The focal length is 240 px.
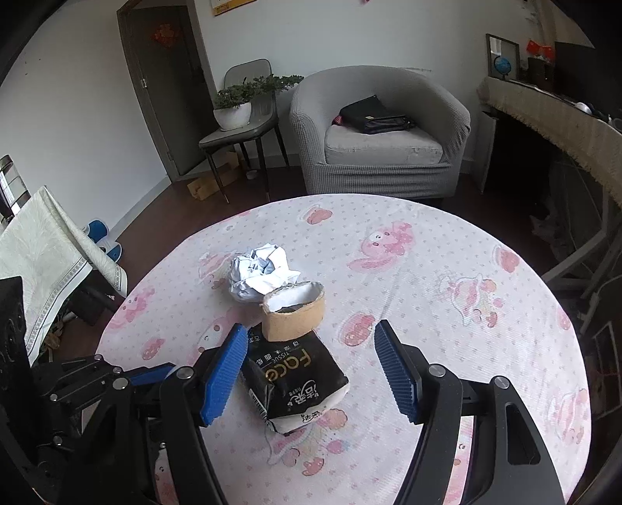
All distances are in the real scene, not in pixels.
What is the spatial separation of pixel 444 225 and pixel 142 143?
7.807ft

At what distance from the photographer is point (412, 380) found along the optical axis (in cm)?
6.9

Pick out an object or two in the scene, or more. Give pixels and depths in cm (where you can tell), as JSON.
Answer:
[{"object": "cardboard roll", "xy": [293, 311]}, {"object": "draped chair", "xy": [42, 241]}, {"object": "potted plant", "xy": [233, 105], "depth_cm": 98.9}, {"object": "grey armchair", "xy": [381, 136], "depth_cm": 85.8}, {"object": "black tissue packet", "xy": [295, 385], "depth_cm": 13.0}]

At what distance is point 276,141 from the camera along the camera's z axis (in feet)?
4.930

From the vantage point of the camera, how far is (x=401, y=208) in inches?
10.10

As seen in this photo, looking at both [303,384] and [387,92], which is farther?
[387,92]

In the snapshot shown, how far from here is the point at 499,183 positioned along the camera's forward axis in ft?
3.278

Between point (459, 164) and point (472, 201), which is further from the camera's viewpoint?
point (472, 201)

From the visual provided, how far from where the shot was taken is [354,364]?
149 mm

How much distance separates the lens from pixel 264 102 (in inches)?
47.30

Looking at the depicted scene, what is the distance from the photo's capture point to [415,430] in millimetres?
109

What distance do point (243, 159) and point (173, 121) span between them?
42.66 inches

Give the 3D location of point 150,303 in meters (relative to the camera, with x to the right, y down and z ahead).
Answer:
(-0.175, 0.045, 0.217)

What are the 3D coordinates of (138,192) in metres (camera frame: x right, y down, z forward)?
(-1.536, -0.623, 1.670)

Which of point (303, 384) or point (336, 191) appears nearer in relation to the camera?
point (303, 384)

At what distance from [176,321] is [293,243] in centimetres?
14.1

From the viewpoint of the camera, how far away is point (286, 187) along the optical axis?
1.403 metres

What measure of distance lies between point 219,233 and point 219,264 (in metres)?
0.056
